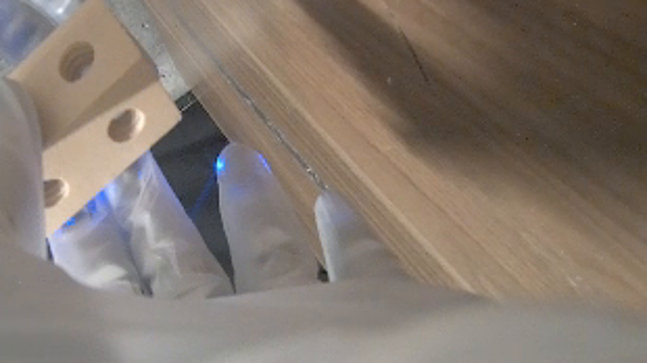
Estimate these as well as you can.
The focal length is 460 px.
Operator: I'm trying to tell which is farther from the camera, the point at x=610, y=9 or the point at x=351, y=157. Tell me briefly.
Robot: The point at x=351, y=157, by depth.
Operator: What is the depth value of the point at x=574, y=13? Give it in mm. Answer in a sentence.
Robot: It's about 125 millimeters away.
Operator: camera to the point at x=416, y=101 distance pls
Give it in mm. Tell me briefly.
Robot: 200 millimeters or so.
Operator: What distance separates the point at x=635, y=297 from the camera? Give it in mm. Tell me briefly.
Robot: Around 158 millimeters.
